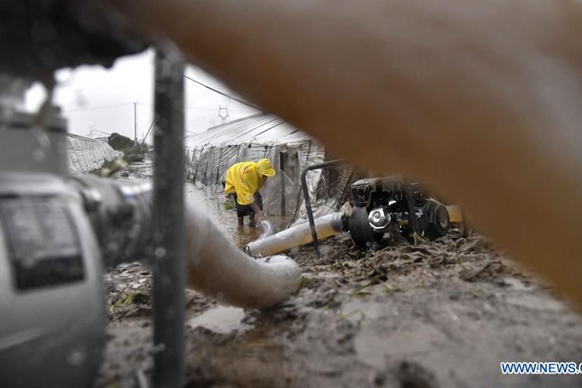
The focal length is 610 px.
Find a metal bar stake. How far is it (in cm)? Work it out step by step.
Pixel: (308, 199)
Endpoints: (315, 256), (316, 163)
Apparent size = sqrt((316 - 315)**2 + (256 - 163)**2) = 93 px
Physical size ~ 64.2 cm
Depth = focal length * physical size / apparent size = 610 * 64.2 / 93 = 421.1 cm
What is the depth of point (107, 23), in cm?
175.2
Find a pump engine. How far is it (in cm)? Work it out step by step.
Pixel: (394, 212)
Endpoints: (353, 208), (449, 217)
Apparent size = sqrt((449 - 353)**2 + (217 - 208)**2) = 96 px
Physical size ~ 64.8 cm
Depth = focal length * physical size / apparent size = 610 * 64.8 / 96 = 411.8 cm
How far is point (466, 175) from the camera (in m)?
1.660
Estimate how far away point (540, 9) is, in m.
1.649
